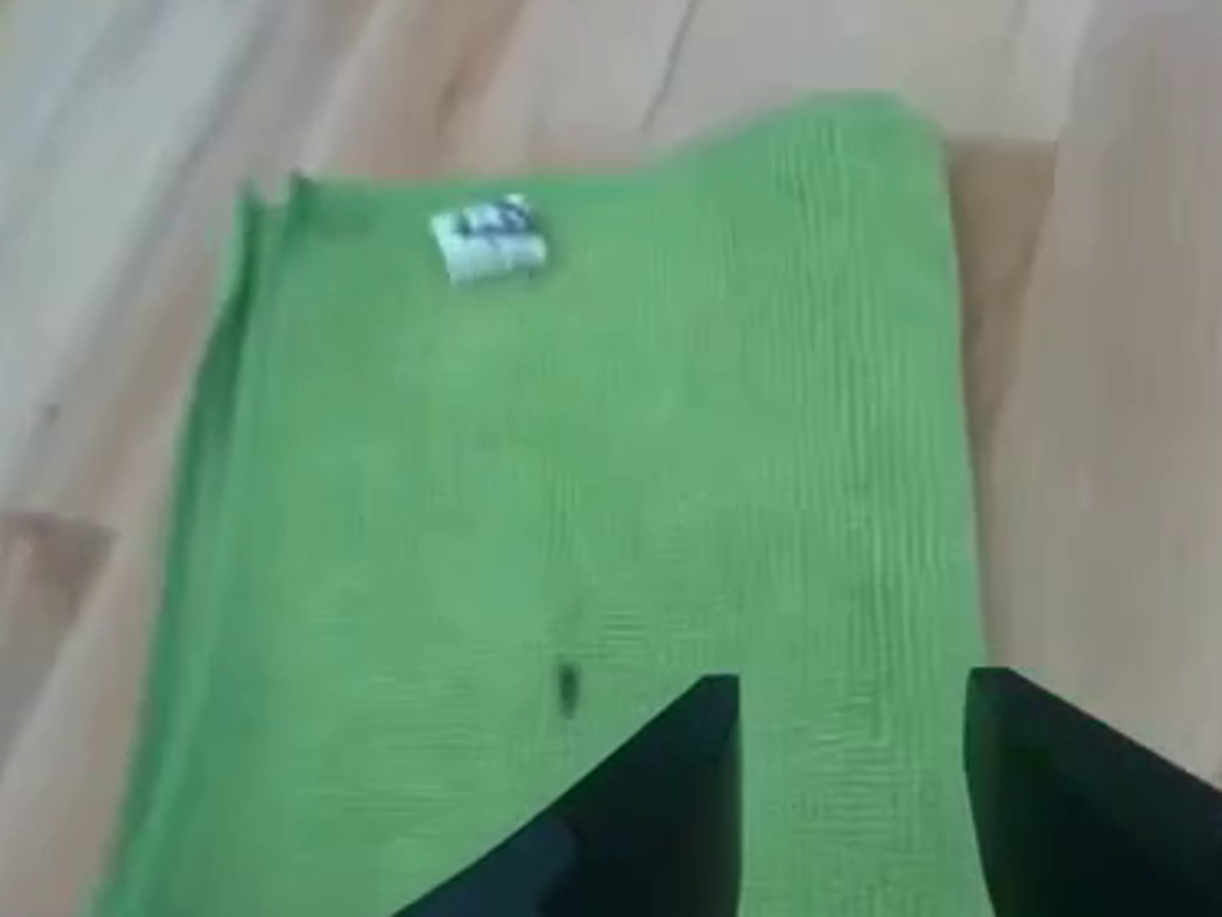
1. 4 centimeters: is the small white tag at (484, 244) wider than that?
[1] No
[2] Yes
[1] No
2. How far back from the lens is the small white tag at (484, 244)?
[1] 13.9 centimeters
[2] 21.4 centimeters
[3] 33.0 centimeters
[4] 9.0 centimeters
[2] 21.4 centimeters
